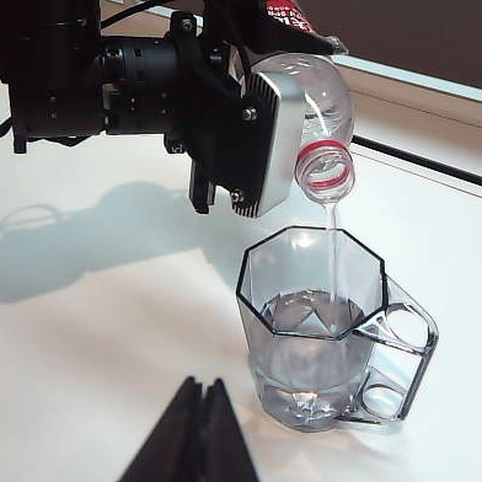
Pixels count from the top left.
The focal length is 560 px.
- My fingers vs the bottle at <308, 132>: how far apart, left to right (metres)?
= 0.030 to the right
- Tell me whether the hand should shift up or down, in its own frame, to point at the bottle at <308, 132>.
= down
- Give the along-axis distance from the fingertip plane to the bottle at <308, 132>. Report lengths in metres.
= 0.194
